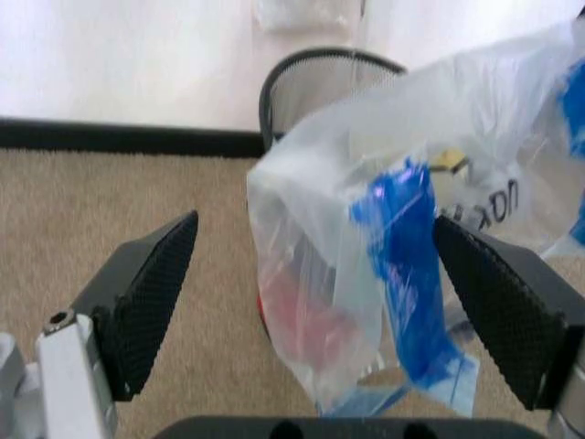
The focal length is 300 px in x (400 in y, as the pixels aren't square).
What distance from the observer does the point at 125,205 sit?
20.65 inches

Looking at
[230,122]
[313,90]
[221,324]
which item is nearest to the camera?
[313,90]

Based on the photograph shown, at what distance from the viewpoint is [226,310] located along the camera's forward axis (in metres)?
0.46

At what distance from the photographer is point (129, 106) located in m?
0.53

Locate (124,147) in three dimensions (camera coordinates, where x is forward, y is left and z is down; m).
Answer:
(0.570, 0.320, -0.109)

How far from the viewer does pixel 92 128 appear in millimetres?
540

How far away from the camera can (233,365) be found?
42.4 cm

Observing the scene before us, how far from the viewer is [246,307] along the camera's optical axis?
472 mm

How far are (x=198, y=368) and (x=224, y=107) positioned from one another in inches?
13.67

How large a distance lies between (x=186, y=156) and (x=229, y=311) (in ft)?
0.90

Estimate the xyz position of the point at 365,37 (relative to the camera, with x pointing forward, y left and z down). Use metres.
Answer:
(0.522, -0.133, -0.246)

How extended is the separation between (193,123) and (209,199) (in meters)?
0.12

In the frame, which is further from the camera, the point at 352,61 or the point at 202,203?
the point at 202,203

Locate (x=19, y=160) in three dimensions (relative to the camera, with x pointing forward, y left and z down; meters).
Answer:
(0.532, 0.489, -0.085)

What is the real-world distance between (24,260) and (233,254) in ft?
1.02

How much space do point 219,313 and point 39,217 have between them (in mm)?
325

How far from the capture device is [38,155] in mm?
544

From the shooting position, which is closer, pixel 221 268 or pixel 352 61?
pixel 352 61

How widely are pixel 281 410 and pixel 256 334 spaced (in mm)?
91

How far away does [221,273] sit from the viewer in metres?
0.49

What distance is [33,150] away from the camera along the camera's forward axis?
546 millimetres

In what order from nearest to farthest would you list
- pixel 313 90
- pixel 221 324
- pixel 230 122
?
pixel 313 90 → pixel 221 324 → pixel 230 122

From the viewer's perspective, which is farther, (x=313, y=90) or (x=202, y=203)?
(x=202, y=203)
